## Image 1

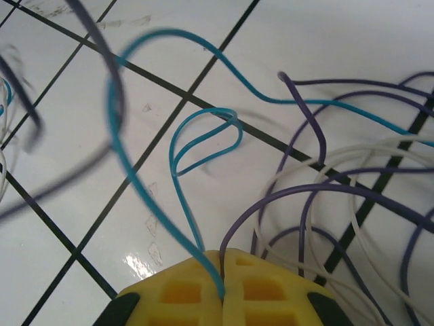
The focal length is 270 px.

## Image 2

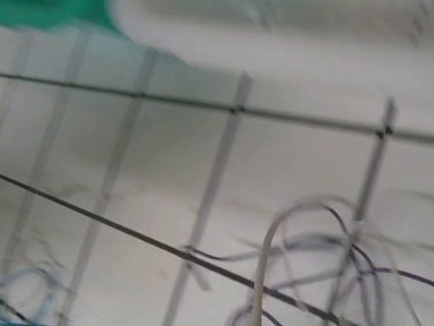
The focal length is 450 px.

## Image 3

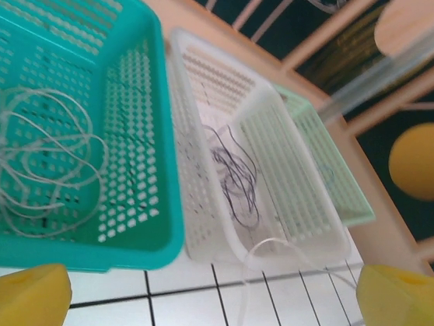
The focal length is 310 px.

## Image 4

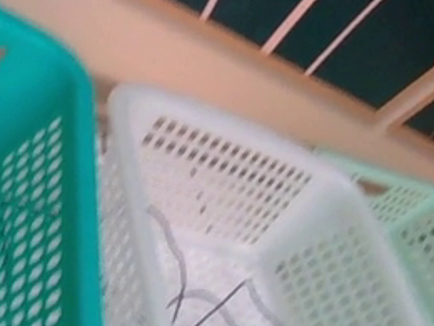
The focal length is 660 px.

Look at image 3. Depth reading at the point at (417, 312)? Looks like 7 cm.
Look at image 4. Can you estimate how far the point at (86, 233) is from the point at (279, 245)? Roughly 28 cm.
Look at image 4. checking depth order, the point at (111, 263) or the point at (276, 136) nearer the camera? The point at (111, 263), it seems.
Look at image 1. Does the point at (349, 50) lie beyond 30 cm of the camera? No
